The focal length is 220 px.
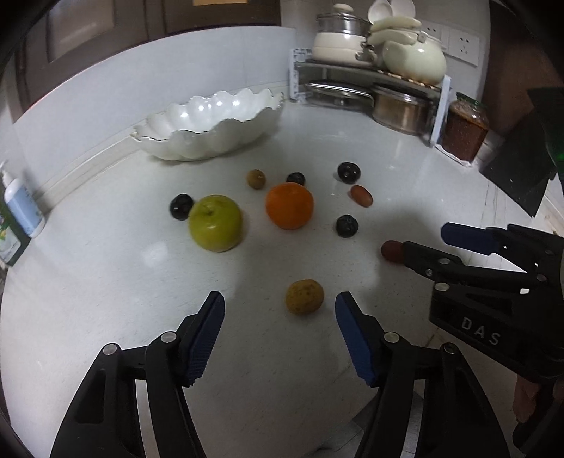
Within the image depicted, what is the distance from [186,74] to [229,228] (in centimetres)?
45.8

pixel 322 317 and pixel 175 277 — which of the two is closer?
pixel 322 317

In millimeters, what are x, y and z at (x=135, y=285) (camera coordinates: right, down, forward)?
(-136, 44, 169)

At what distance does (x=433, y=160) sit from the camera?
1.044 ft

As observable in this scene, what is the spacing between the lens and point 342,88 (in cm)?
42.0

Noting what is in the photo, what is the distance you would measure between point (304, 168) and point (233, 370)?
252mm

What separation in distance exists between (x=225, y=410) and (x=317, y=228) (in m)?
0.175

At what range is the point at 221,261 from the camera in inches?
7.33

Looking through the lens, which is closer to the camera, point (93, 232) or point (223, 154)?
point (93, 232)

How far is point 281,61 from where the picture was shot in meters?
0.479

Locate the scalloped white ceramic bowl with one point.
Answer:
(208, 127)

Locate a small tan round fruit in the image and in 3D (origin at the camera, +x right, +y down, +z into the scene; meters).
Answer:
[304,296], at (0.016, 0.038, 0.138)

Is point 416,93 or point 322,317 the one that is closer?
point 322,317

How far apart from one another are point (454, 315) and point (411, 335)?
0.280 ft

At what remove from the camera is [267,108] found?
26.7 centimetres

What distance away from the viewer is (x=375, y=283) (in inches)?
6.50

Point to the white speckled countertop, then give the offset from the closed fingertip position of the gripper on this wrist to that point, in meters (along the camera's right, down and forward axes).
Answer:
(105, 299), offset (-0.171, 0.026, 0.026)

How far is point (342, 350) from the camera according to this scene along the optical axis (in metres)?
0.132

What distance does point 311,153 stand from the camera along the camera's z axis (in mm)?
314

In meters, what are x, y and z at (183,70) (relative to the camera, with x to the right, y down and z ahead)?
(-0.225, -0.390, 0.353)
